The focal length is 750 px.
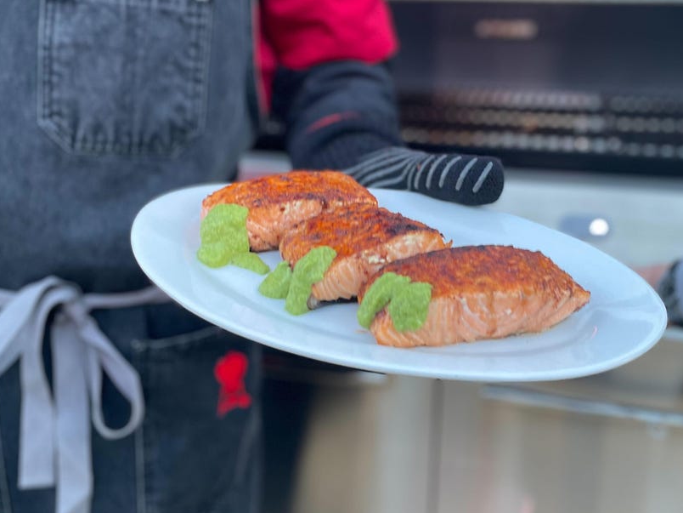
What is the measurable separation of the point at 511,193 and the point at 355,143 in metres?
0.53

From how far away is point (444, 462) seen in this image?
141cm

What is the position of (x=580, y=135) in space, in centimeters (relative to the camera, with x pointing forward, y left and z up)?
(148, -48, 24)

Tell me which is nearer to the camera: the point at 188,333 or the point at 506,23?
the point at 188,333

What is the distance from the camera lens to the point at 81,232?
86cm

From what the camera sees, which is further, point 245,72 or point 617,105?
point 617,105

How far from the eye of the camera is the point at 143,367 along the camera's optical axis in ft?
3.11

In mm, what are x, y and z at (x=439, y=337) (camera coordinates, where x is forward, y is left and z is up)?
(616, -81, -67)

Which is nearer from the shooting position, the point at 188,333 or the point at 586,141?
the point at 188,333

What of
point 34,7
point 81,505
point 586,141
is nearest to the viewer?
point 34,7

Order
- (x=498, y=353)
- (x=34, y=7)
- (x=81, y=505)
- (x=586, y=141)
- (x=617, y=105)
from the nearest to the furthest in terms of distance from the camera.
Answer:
(x=498, y=353) → (x=34, y=7) → (x=81, y=505) → (x=586, y=141) → (x=617, y=105)

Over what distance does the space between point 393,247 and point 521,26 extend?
1.28m

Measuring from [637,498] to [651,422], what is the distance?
5.8 inches

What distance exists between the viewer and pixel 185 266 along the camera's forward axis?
0.64m

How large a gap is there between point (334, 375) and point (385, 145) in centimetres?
61

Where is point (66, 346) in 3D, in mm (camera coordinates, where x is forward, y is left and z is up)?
(915, 334, -109)

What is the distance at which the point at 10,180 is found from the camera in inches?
32.2

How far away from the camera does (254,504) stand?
3.83 ft

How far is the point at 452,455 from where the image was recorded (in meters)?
1.41

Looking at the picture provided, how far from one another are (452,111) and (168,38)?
3.04 feet

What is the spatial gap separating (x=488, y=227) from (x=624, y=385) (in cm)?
68

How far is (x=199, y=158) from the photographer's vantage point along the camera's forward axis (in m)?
0.90

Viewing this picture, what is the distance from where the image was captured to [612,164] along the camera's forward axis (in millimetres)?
1374
